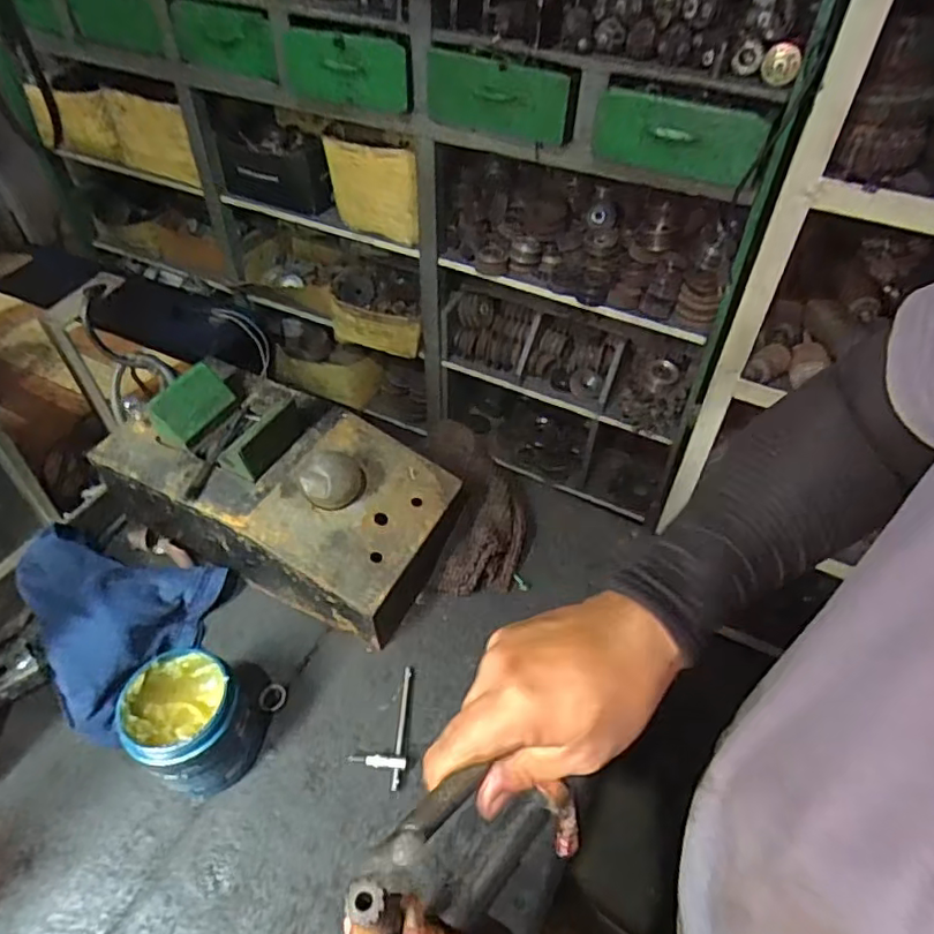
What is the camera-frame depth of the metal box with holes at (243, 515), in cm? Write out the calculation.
Edge pixels: (110, 432), (415, 598)
Real span across the view ≈ 36.8 cm
Span in the image = √((415 − 110)² + (598 − 432)²) = 347 px
Focal length ≈ 660 px
Distance from the camera = focal length × real span / span in the image = 660 × 36.8 / 347 = 70.0 cm
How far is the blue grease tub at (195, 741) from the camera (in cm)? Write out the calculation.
Edge pixels: (116, 717), (271, 717)
Real span across the view ≈ 13.1 cm
Span in the image = 271 − 116 = 155 px
Distance from the camera = focal length × real span / span in the image = 660 × 13.1 / 155 = 55.8 cm
